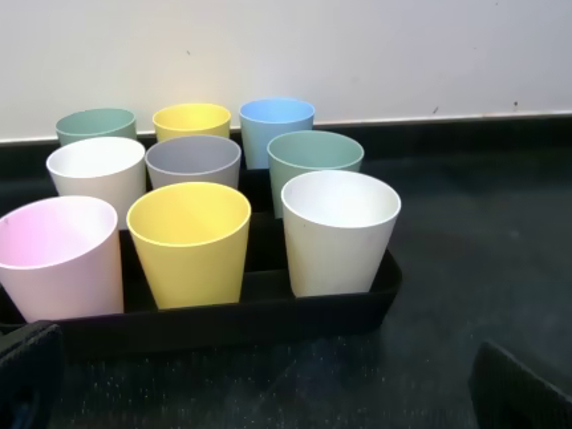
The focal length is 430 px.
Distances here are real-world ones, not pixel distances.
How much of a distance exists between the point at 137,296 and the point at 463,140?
418mm

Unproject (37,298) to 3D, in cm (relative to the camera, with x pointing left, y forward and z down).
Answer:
(13.4, 21.9, 4.5)

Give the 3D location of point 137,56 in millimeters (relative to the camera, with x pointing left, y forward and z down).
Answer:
(151, 426, -160)

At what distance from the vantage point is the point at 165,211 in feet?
0.92

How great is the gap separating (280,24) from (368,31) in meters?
0.09

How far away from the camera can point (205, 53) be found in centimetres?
43.7

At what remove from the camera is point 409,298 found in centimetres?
33.0

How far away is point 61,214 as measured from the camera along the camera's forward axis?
0.860ft

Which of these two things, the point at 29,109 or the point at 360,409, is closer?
the point at 360,409

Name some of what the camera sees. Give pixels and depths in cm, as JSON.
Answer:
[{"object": "shallow black plastic tray", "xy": [202, 324], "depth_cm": 26.0}]

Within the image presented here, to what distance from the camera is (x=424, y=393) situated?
259 millimetres

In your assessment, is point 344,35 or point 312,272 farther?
point 344,35

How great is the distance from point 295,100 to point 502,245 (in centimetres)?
23.7

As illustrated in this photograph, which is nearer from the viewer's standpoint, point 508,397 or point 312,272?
point 508,397

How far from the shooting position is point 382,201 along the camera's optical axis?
29.1cm

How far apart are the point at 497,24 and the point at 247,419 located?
47.2cm

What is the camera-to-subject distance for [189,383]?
256mm

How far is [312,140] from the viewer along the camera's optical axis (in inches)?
14.60
